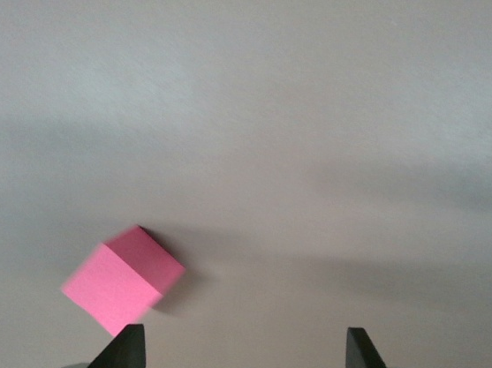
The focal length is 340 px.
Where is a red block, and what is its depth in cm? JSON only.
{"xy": [124, 278], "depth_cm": 27.0}
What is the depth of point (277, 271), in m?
0.320
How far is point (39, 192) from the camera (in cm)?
32.2
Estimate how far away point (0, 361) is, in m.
0.371
